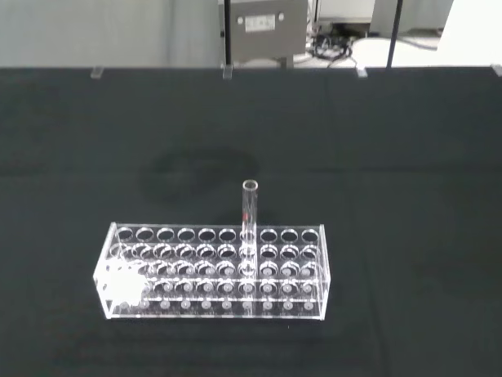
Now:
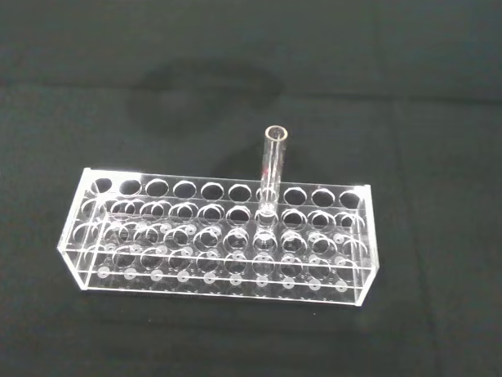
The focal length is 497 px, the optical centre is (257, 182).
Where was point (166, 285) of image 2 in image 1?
[173, 311]
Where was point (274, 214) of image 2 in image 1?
[254, 250]
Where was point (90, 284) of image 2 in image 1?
[113, 312]
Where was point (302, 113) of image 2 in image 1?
[275, 182]
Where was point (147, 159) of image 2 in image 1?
[155, 221]
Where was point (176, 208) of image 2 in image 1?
[180, 249]
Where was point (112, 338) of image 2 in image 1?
[132, 351]
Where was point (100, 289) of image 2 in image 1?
[121, 317]
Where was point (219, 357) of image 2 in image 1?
[215, 361]
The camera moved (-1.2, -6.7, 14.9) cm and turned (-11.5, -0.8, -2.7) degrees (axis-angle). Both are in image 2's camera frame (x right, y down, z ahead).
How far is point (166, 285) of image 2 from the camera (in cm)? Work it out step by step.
In image 1: (173, 311)
Lens distortion: small
Without the rotation = (173, 311) rotated by (11.5, 0.8, 2.7) degrees = (179, 205)
Disparity in y = 205 - 285 = -80 px
Pixels from centre = 205 - 182 = 23 px
Depth = (focal length * move down - pixels from centre * move ahead) / disparity = (497 * (-6.7) - 23 * 14.9) / (-80) = (-3329.9 - 342.7) / (-80) = -3672.6 / (-80) = 45.9 cm
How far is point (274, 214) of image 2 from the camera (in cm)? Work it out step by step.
In image 1: (254, 250)
Lens distortion: small
Without the rotation = (254, 250) rotated by (11.5, 0.8, 2.7) degrees = (260, 150)
Disparity in y = 150 - 214 = -64 px
Pixels from centre = 150 - 182 = -32 px
Depth = (focal length * move down - pixels from centre * move ahead) / disparity = (497 * (-6.7) - (-32) * 14.9) / (-64) = (-3329.9 - (-476.8)) / (-64) = -2853.1 / (-64) = 44.6 cm
